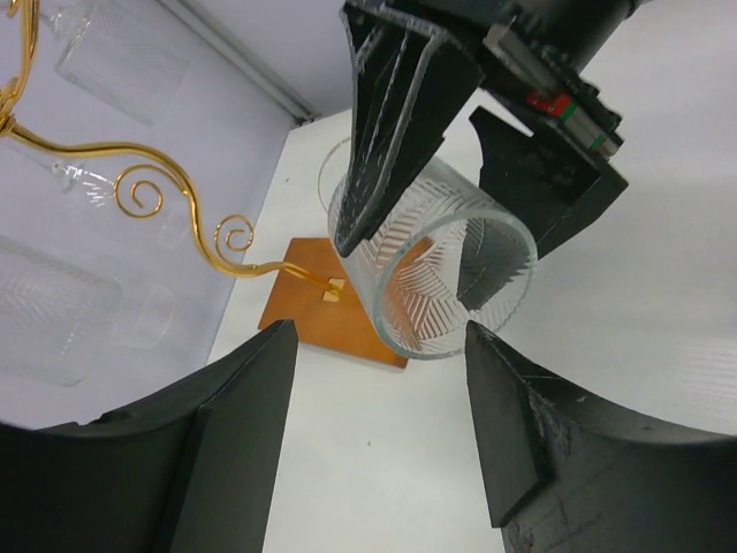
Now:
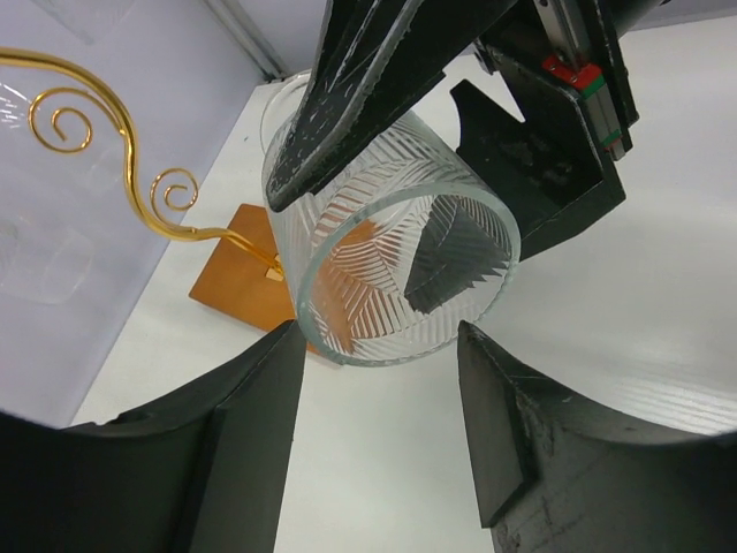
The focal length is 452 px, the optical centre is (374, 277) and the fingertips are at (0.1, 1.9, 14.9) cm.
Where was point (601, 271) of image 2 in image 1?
[634, 241]
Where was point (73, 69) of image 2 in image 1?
[141, 149]
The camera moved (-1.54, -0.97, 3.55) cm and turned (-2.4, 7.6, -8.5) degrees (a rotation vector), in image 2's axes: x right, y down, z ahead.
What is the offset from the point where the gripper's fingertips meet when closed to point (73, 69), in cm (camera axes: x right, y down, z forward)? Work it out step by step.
Match in image 1: (141, 149)
Lens distortion: small, but there's too little parallax to triangulate reliably
Estimated depth ~ 26.4 cm
Right of the camera ~ -17.9 cm
Down from the camera ~ -12.3 cm
Offset = (right, down, depth) - fingertips = (-17.9, -12.3, 26.4) - (0.1, 1.9, 14.9) = (-18.0, -14.2, 11.5) cm
Would closing now pinch that exact spot? no
